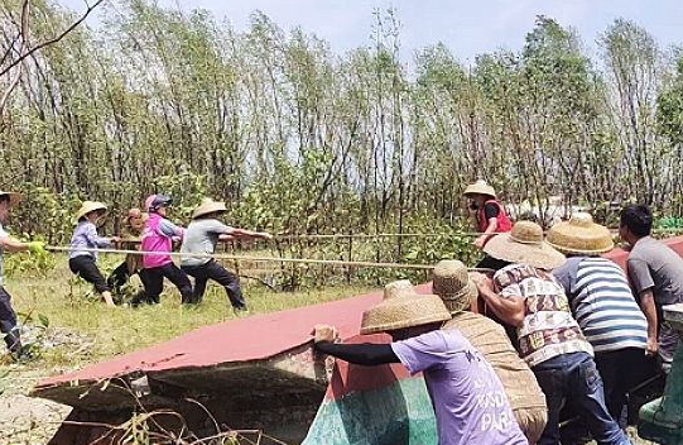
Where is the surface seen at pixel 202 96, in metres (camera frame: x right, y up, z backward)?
(-2.25, 2.03, -14.96)

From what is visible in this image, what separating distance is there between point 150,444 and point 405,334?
1.31 m

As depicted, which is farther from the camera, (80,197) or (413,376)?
(80,197)

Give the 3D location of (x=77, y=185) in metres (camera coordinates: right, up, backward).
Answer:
(-4.29, 0.60, -14.98)

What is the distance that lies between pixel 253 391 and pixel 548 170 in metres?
10.2

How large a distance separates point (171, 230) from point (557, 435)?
625 cm

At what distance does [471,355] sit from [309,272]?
8641mm

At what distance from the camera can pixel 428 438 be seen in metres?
4.27

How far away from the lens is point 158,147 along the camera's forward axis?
1501 cm

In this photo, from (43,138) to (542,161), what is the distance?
780cm

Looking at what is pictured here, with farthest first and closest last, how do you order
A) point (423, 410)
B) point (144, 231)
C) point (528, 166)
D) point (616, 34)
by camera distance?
point (616, 34), point (528, 166), point (144, 231), point (423, 410)

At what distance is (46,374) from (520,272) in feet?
12.8

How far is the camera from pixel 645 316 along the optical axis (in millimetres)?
5587

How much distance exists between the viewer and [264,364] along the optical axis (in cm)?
352

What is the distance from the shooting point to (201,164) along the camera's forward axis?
49.1ft

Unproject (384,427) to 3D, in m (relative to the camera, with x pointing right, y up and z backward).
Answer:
(0.19, -0.89, -3.95)

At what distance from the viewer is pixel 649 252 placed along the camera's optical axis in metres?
5.69

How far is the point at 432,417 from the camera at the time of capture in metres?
4.35

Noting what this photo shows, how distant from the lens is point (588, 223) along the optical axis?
5.55 metres

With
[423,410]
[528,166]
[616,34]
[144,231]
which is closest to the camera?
[423,410]

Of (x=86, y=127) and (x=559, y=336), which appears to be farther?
(x=86, y=127)

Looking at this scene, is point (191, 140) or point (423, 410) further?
point (191, 140)

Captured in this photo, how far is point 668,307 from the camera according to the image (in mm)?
4894
